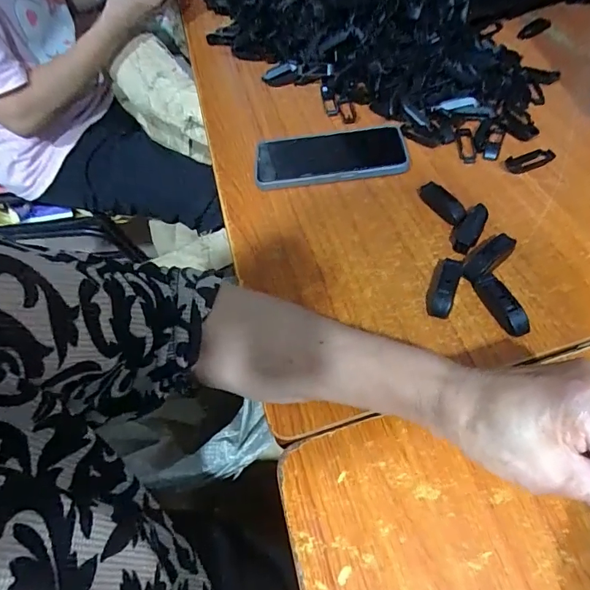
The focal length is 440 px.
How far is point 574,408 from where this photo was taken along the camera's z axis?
0.21 metres

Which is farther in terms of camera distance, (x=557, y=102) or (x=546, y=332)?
(x=557, y=102)

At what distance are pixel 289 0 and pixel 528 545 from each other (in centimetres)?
69.9

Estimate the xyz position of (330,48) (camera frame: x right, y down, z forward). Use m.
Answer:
(0.048, -0.322, 0.559)

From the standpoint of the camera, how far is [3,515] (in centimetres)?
18.9

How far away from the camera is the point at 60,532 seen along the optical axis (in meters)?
0.21

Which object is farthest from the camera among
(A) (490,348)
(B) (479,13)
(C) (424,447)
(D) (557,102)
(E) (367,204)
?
(B) (479,13)

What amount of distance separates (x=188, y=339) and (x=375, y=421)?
0.14 metres

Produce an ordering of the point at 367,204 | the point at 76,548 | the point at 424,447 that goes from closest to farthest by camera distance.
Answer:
the point at 76,548 → the point at 424,447 → the point at 367,204

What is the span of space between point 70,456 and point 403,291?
0.26 meters

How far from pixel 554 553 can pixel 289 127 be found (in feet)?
1.63

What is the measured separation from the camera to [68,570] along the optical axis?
0.21 meters

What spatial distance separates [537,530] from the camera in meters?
0.26

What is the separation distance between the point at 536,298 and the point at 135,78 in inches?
26.48

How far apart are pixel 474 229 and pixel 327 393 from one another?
21.7 cm

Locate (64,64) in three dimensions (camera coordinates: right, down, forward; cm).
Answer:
(-37.0, -37.7, 74.2)

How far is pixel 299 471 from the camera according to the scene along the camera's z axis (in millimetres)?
297

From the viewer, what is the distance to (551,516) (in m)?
0.26

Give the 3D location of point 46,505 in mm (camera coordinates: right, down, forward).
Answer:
(-106, 90, 208)

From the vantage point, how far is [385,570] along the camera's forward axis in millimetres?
259

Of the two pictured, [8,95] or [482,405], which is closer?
[482,405]

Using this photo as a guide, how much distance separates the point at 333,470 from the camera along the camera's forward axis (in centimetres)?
29.4

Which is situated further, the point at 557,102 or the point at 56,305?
the point at 557,102
